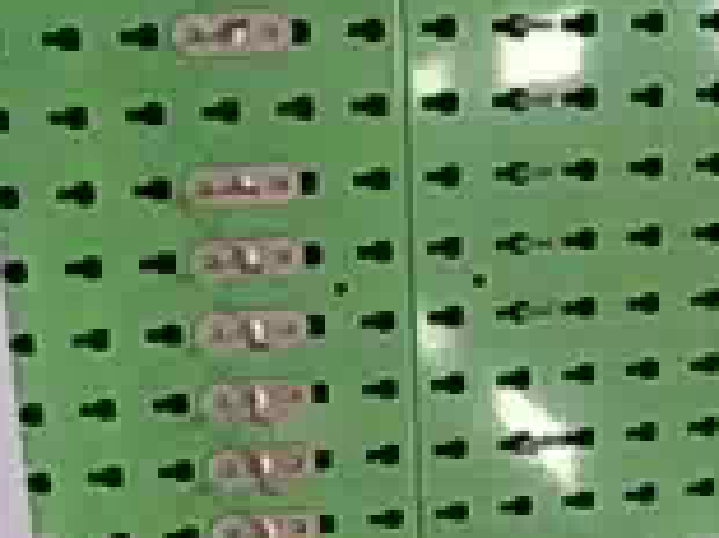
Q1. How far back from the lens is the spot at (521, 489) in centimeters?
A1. 73.9 cm

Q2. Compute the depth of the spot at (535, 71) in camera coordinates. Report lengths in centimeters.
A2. 70.0 cm

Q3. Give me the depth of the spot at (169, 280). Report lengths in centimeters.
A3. 68.6 cm

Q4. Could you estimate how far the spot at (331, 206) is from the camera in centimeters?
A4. 69.4 cm

